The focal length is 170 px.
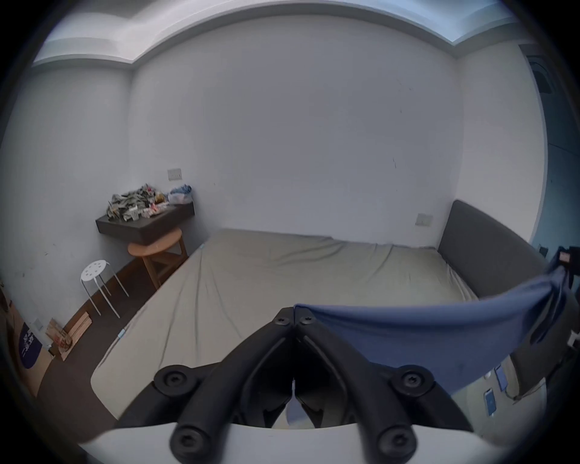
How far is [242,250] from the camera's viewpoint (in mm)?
1164

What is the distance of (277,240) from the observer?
4.275 ft

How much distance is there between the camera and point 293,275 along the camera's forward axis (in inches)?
37.98

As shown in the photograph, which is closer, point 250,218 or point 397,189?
point 397,189

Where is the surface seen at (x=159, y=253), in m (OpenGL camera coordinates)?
(-0.850, -0.134, -0.906)

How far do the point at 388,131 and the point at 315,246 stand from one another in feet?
3.329

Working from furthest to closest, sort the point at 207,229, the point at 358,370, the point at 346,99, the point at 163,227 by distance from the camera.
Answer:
the point at 207,229
the point at 163,227
the point at 346,99
the point at 358,370

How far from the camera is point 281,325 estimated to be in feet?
0.280

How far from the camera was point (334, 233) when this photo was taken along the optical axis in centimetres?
136.2

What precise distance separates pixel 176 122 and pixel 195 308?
1.509 meters

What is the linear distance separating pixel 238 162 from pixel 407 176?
4.289 feet

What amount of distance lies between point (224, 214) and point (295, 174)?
2.305 feet

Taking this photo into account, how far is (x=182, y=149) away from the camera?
1210mm

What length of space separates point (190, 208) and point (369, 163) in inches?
59.67

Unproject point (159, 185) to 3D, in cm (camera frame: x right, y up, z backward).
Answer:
(-132.6, 48.5, -138.1)

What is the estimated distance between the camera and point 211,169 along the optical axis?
1266mm

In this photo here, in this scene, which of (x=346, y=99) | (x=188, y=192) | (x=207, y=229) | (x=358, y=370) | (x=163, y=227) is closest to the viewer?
(x=358, y=370)

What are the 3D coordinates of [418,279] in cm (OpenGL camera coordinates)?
(84.8, -31.0, -90.7)

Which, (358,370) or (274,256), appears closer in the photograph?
(358,370)

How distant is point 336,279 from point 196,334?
770 millimetres

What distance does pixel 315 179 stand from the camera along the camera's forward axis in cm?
120.5

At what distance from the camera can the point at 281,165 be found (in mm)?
1194

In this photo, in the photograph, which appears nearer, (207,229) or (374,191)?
(374,191)
